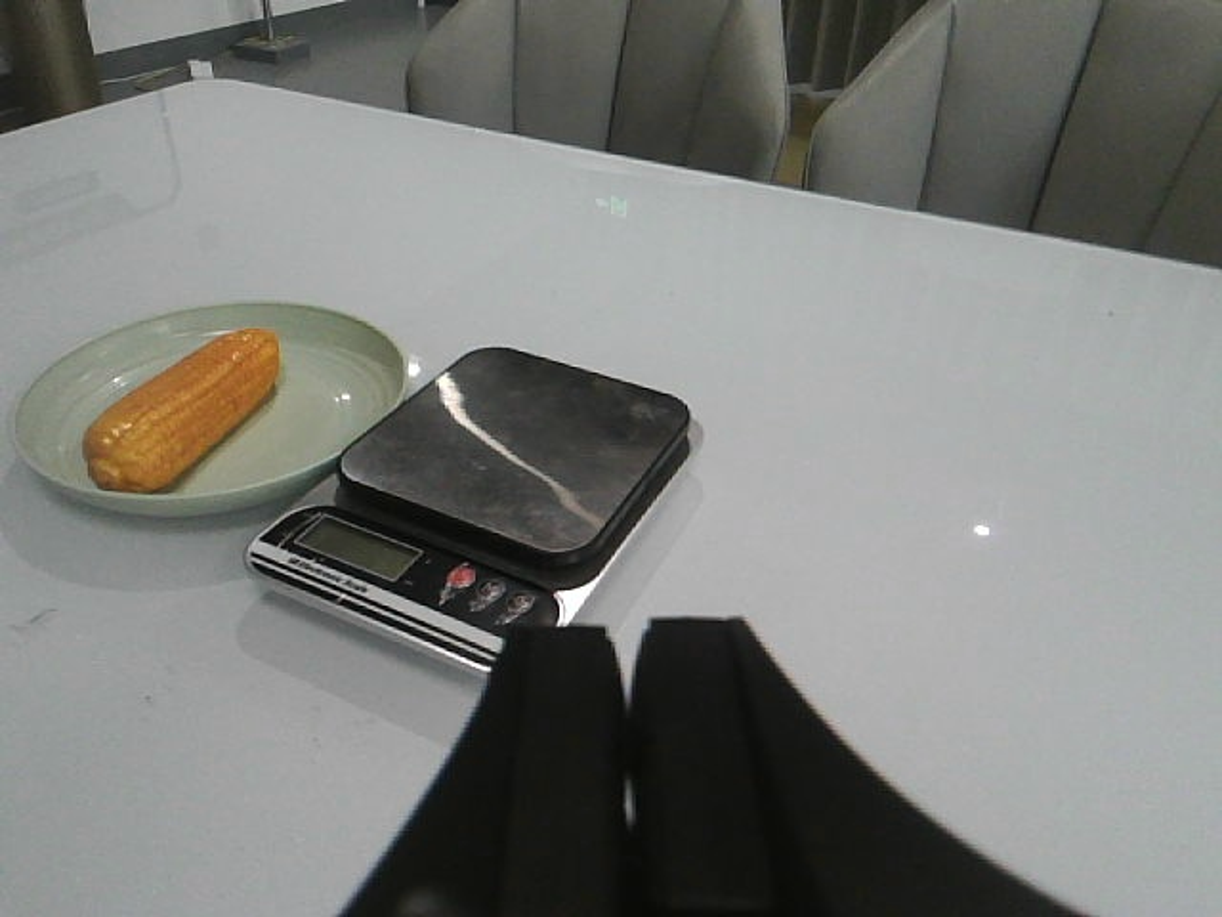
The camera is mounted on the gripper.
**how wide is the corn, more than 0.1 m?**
no

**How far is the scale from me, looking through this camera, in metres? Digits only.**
0.412

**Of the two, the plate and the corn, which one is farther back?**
plate

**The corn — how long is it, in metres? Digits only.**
0.121

